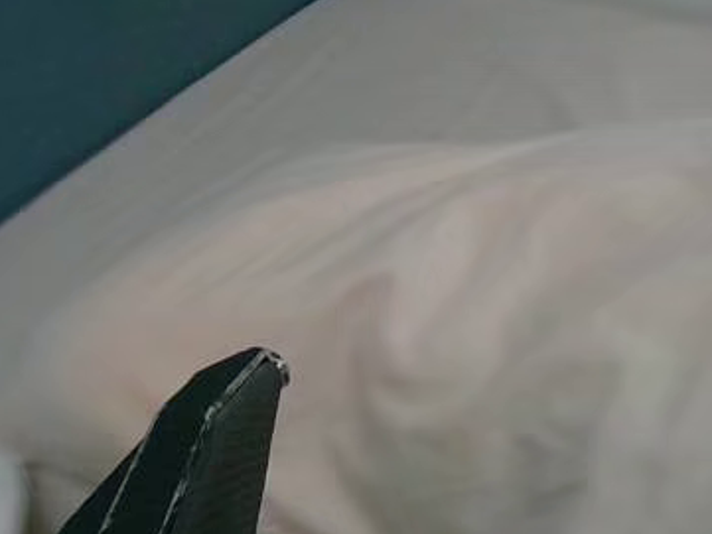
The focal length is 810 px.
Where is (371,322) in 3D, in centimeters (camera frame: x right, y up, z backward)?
(0.9, -2.8, -41.0)

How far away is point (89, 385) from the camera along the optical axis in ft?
1.70

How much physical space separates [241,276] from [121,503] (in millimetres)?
417

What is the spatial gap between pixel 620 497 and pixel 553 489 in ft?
0.10

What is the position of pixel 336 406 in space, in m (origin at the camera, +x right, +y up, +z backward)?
(-0.009, -0.071, -0.414)

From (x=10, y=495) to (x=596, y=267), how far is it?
17.65 inches

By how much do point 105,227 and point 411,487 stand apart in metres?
0.57

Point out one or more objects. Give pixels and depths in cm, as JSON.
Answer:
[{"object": "white pillow", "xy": [503, 333], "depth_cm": 35.4}]

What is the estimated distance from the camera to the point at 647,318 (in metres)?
0.30

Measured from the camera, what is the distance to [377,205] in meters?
0.49

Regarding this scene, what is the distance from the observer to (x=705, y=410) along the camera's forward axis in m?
0.27

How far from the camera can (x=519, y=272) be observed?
37.4 centimetres

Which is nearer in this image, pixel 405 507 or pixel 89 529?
pixel 89 529

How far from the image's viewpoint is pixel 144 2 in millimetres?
936

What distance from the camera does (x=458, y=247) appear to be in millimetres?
414

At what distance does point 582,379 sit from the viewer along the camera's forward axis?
1.007ft

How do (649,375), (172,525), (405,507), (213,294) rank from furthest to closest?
(213,294) → (405,507) → (649,375) → (172,525)
